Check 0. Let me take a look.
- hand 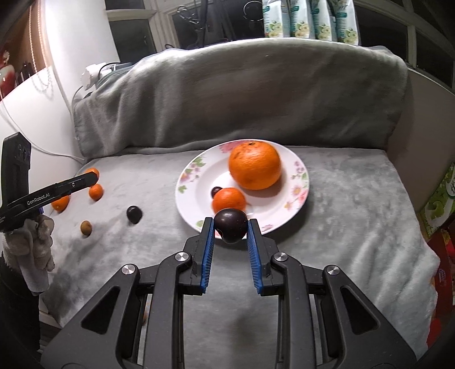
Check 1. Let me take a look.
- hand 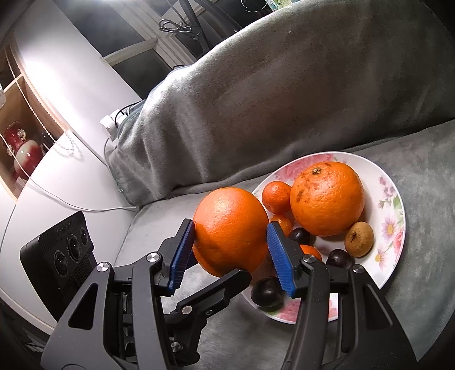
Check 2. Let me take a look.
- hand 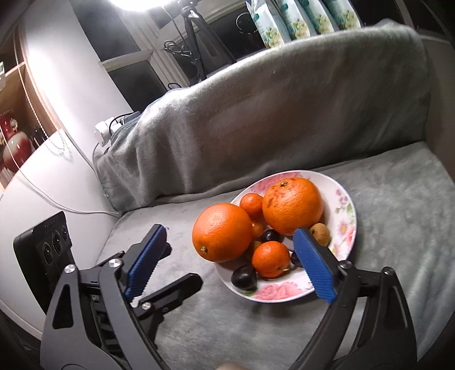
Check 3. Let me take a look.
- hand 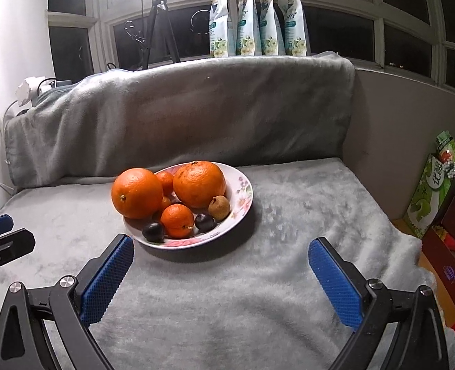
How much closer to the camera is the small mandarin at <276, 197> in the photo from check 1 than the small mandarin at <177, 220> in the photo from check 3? 6.5 centimetres.
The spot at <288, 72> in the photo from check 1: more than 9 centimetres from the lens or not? Yep.
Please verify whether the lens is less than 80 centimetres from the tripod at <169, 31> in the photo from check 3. Yep.
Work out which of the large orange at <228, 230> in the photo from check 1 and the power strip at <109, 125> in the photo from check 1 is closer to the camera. The large orange.
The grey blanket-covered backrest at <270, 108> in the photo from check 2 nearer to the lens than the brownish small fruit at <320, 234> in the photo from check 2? Nope.
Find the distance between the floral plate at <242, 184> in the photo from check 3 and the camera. Approx. 29.8 centimetres.
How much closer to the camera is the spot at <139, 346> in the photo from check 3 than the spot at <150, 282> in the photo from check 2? 11.0 centimetres.
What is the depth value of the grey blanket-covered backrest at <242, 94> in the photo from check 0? Approx. 26.3 centimetres.
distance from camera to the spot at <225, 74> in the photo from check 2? Approx. 20.9 centimetres.
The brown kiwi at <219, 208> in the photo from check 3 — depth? Approx. 25.9 centimetres.
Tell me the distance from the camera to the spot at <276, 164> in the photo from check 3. Approx. 38.3 centimetres.
